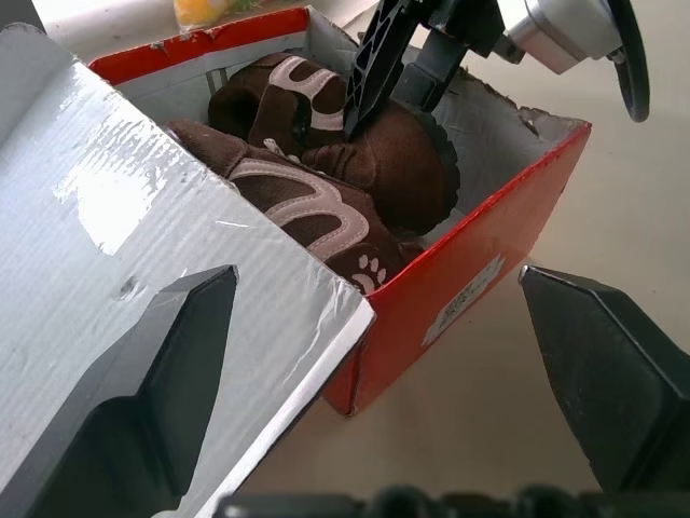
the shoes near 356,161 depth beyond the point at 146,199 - 2.4 in
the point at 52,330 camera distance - 5.8 in
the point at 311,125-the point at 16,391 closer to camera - the point at 16,391
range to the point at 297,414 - 4.0 in
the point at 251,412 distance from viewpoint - 4.3 in
